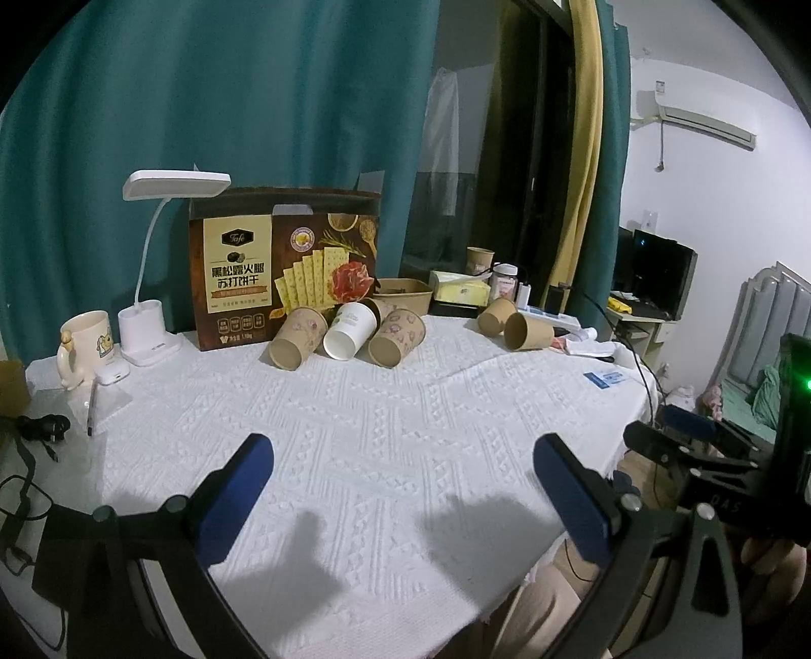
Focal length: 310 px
> What is the real-world size of the white cup at (353, 326) at its longest? I need it in cm. No need to be exact. Leave out the unit.
10
> Grasp planning: width of the white cup at (353, 326)? I need it in cm. No need to be exact. Leave out the unit.
6
> In terms of distance to the camera, which is greater: the white desk lamp or the white cloth at (401, 513)?
white desk lamp
> What's the length of the vector from the white cup at (353, 326) to the white desk lamp at (147, 341)? I need it in cm. No need to be exact. Leave out the unit.
36
